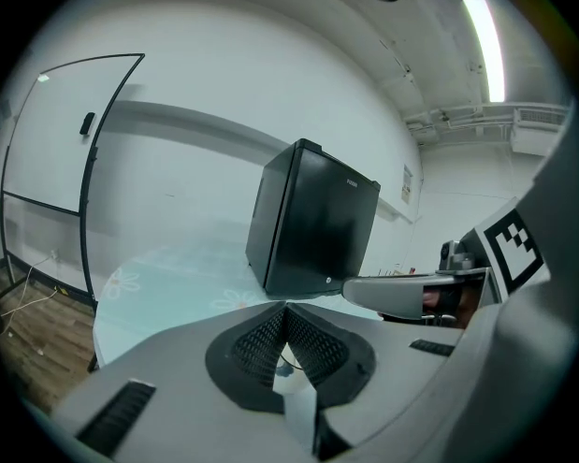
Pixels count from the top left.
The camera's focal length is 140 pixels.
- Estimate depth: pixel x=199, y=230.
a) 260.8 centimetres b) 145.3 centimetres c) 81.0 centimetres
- c)
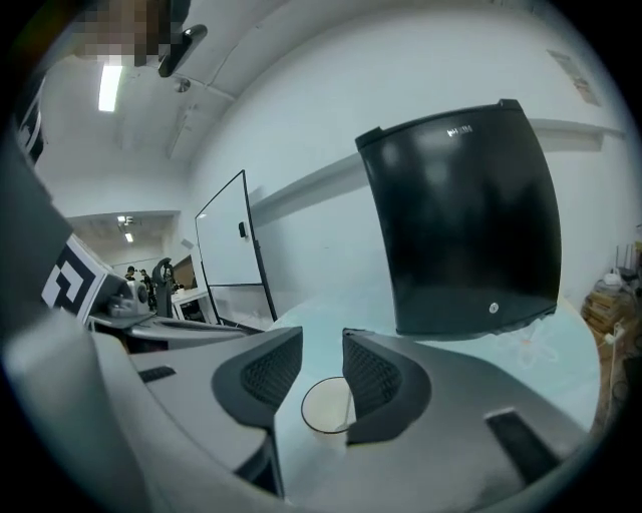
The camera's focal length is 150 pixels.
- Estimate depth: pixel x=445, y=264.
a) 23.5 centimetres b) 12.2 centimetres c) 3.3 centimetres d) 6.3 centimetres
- a)
